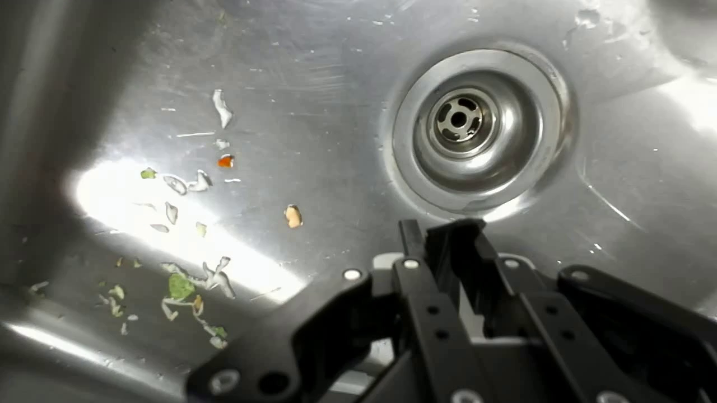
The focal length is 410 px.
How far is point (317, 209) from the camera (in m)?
0.287
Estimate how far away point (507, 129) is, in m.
0.277
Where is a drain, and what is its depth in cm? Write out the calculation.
Location: (476, 126)
Opposite edges: (398, 168), (554, 91)
Size in pixels = √((554 - 398)² + (168 - 91)²) = 174 px
True size ≈ 11.0 cm
Depth = focal length · true size / size in pixels = 410 · 11.0 / 174 = 25.9 cm
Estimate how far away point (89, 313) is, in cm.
31.4
